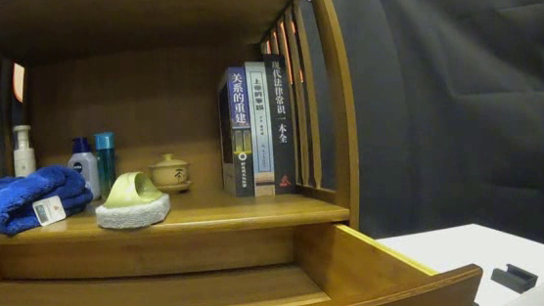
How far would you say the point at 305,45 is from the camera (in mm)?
489

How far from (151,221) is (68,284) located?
0.775 feet

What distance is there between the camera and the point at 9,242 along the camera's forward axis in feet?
0.868

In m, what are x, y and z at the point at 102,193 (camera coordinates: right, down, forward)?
(-0.335, 0.082, 0.569)

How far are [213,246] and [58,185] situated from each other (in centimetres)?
25.0

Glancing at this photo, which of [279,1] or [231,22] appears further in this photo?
[231,22]

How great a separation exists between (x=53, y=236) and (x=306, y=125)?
40.9 centimetres

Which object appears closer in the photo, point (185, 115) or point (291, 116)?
point (291, 116)

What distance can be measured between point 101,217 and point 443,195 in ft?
4.076

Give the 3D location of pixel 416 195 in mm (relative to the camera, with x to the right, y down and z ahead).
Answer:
(582, 158, 1183)

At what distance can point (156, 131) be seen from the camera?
67.3 centimetres

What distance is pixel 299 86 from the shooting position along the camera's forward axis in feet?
1.709

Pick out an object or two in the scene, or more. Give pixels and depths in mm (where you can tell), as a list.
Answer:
- pale green slipper [134, 202]: 309 mm
- little lidded pot [170, 171]: 594 mm
- folded blue towel [12, 202]: 268 mm
- countertop [257, 212]: 375 mm
- white box [501, 284]
- wooden cabinet [139, 99]: 668 mm

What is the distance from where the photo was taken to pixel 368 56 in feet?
3.961

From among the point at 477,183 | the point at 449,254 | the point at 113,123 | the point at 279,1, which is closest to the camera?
the point at 279,1

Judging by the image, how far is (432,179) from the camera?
1177mm

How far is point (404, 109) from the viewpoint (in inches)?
47.81

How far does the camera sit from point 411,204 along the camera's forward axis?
1.181 m
